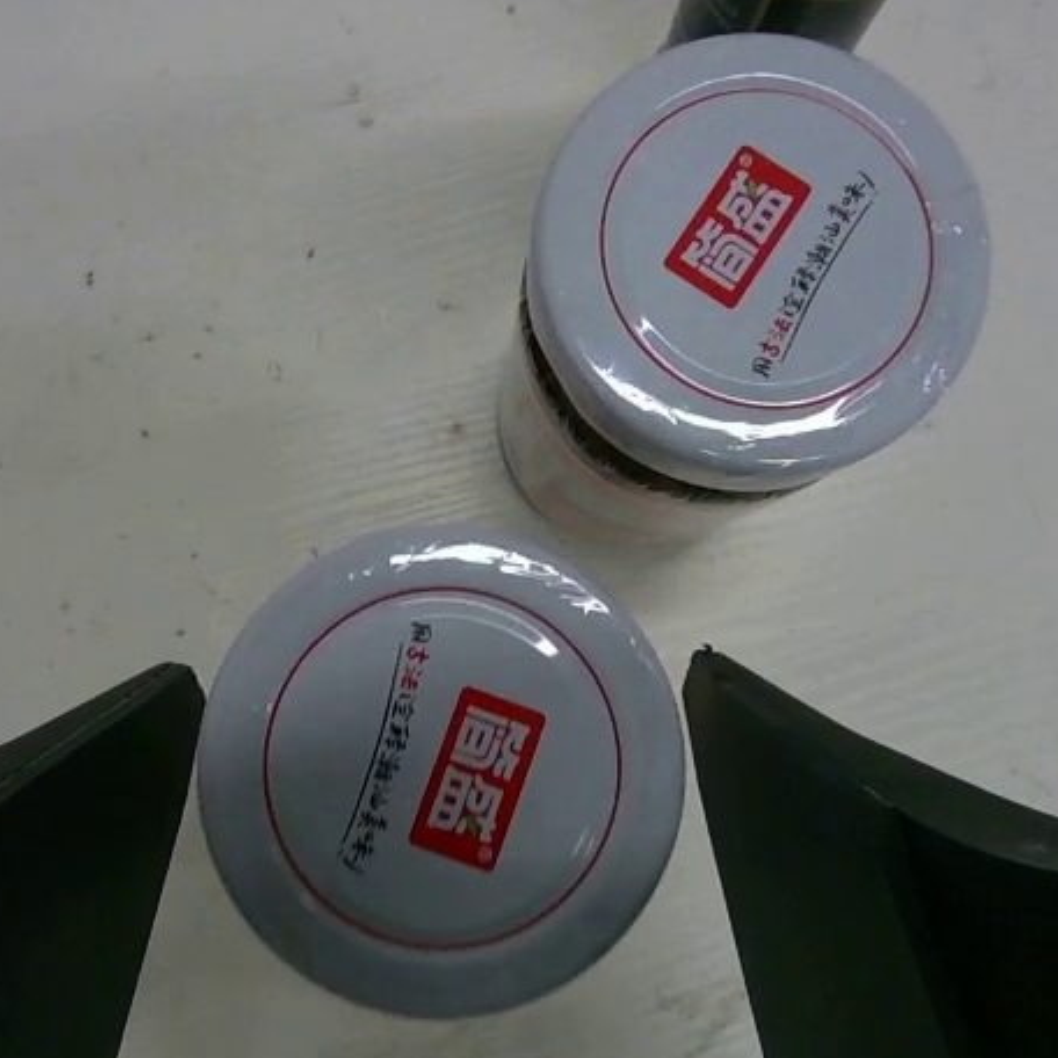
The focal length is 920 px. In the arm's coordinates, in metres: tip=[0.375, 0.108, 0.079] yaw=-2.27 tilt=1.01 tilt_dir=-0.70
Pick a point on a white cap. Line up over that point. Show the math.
White cap: pixel (444, 741)
Where the gripper would land: (439, 680)
Offset right in the picture ~ 0.003 m
Offset up in the picture ~ -0.008 m
Picture right, in the arm's axes = (cos(yaw), sin(yaw)) = (cos(-2.27), sin(-2.27)) = (-0.644, -0.765)
Picture up, in the arm's axes = (-sin(yaw), cos(yaw)) = (0.765, -0.644)
Move = offset right * picture right + offset up * picture up = 0.003 * (-0.644, -0.765) + (-0.008) * (0.765, -0.644) = (-0.008, 0.003) m
Goal = tip + move = (0.375, 0.108) + (-0.008, 0.003) = (0.367, 0.111) m
Distance to move = sqrt((-0.008)**2 + 0.003**2) = 0.009 m
Already lined up (within 0.02 m)? 0.009 < 0.02, so yes
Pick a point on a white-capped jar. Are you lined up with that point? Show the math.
White-capped jar: pixel (757, 274)
Where the gripper would land: (439, 680)
Offset right in the picture ~ 0.045 m
Offset up in the picture ~ 0.052 m
Picture right, in the arm's axes = (cos(yaw), sin(yaw)) = (cos(-2.27), sin(-2.27)) = (-0.644, -0.765)
Picture up, in the arm's axes = (-sin(yaw), cos(yaw)) = (0.765, -0.644)
Move = offset right * picture right + offset up * picture up = 0.045 * (-0.644, -0.765) + 0.052 * (0.765, -0.644) = (0.011, -0.068) m
Goal = tip + move = (0.375, 0.108) + (0.011, -0.068) = (0.386, 0.040) m
Distance to move = sqrt(0.011**2 + (-0.068)**2) = 0.069 m
Lined up (within 0.02 m)? 0.069 >= 0.02, so no
